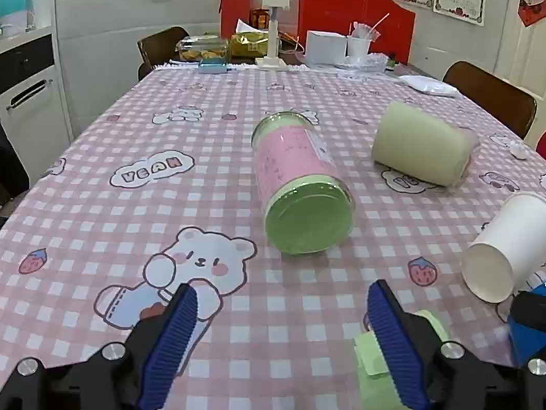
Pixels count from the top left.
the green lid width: 6.3 cm
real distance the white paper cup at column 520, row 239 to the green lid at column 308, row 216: 16.9 cm
